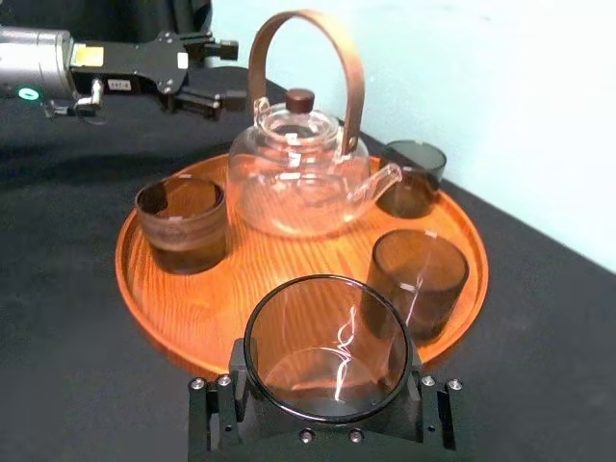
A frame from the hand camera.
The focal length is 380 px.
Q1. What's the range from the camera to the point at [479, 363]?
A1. 0.267m or so.

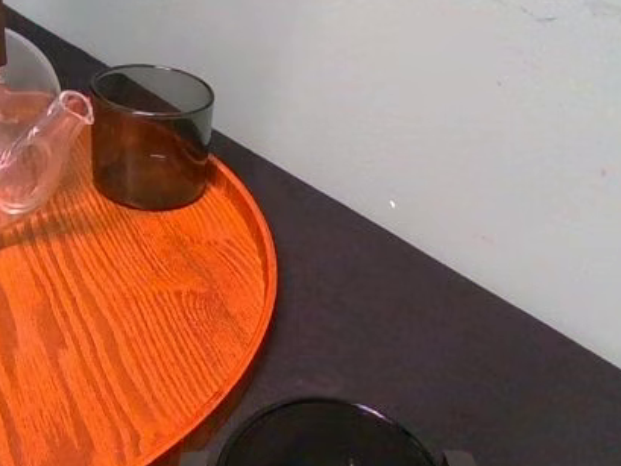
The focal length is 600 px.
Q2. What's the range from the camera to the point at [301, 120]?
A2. 0.405m or so.

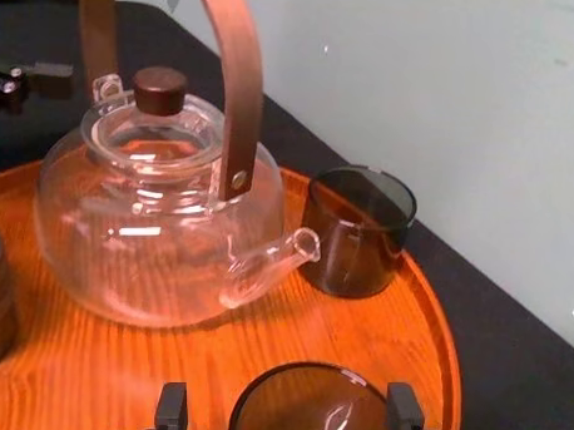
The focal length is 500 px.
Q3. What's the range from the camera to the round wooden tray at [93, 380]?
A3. 0.241m or so.

